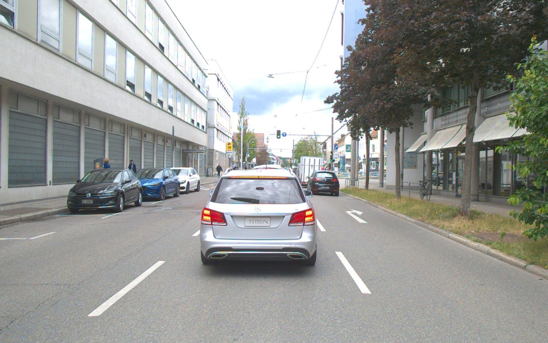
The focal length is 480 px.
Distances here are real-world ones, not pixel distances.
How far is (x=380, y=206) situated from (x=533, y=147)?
39.7ft

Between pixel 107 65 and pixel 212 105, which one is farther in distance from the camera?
pixel 212 105

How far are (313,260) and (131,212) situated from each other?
1112 cm

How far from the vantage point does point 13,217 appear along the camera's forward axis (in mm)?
14005

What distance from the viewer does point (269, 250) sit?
21.9 ft

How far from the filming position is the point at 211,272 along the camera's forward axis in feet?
22.7

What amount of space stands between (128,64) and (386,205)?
17242mm

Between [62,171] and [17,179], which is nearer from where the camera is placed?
[17,179]

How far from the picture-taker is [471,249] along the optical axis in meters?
10.1

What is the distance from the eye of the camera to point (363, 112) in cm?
2441

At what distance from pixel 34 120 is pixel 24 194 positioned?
291 cm

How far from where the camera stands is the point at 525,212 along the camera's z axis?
845cm

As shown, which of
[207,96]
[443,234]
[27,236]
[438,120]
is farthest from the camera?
[207,96]

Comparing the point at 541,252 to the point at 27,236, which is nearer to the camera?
the point at 541,252

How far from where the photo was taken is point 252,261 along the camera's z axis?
6707 mm

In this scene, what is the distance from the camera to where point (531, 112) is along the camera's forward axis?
25.3ft

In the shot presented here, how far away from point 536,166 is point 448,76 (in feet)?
44.4

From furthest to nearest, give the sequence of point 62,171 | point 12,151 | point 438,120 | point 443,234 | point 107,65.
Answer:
point 438,120 → point 107,65 → point 62,171 → point 12,151 → point 443,234

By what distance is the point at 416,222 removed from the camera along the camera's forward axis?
14.7 m

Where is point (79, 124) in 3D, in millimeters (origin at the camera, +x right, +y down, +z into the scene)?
(-9459, -2153, 23547)

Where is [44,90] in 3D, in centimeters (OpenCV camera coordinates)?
(-854, -287, 1805)

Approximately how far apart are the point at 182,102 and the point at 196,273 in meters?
38.1

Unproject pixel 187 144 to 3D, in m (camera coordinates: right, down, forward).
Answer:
(-9.13, -2.77, 51.09)
